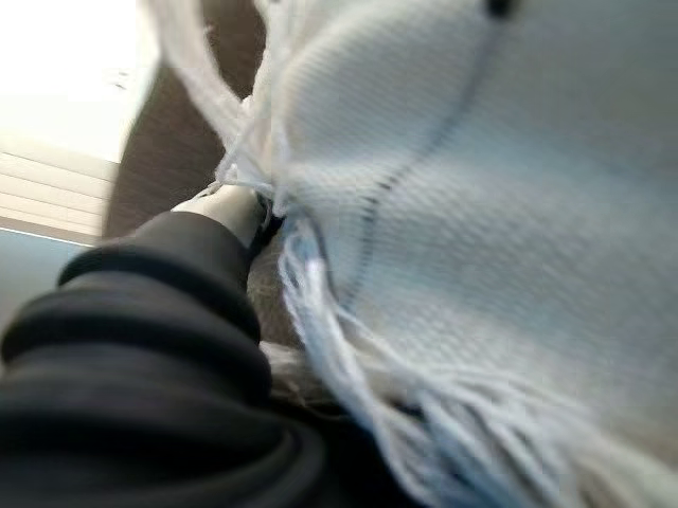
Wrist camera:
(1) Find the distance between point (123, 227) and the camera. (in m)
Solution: approximately 0.641m
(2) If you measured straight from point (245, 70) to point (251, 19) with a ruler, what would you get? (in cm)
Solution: approximately 7.1cm
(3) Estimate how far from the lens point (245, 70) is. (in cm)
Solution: approximately 45.5cm
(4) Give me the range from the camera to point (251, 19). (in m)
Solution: approximately 0.393m
